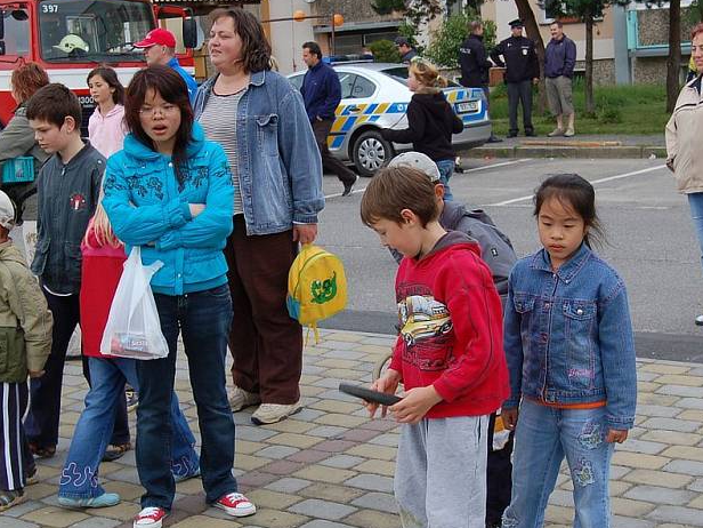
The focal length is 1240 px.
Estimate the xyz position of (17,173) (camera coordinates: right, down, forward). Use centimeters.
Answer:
(-176, -48, 654)

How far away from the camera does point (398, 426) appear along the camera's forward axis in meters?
5.98

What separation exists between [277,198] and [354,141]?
11731 mm

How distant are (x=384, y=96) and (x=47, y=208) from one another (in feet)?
39.7

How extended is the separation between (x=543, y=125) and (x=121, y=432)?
1805 centimetres

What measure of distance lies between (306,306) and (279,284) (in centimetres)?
29

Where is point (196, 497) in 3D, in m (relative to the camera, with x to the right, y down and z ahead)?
(-0.64, 0.97, 5.16)

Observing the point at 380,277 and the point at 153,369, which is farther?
the point at 380,277

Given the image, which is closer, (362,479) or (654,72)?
(362,479)

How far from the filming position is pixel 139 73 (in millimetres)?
4748

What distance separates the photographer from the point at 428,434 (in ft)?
12.4

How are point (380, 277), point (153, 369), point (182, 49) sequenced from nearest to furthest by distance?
point (153, 369) → point (380, 277) → point (182, 49)

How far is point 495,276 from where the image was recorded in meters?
4.23

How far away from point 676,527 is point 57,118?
3062mm

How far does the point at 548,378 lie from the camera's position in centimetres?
387

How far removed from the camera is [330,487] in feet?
17.2

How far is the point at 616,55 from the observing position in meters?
35.5

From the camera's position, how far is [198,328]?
15.7ft

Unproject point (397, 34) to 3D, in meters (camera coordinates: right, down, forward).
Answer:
(1.36, -6.76, 36.71)

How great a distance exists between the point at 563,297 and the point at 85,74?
12.3 metres

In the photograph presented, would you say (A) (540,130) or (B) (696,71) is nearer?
(B) (696,71)

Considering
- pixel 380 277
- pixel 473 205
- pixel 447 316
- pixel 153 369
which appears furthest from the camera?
pixel 473 205

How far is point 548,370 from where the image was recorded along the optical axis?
386cm
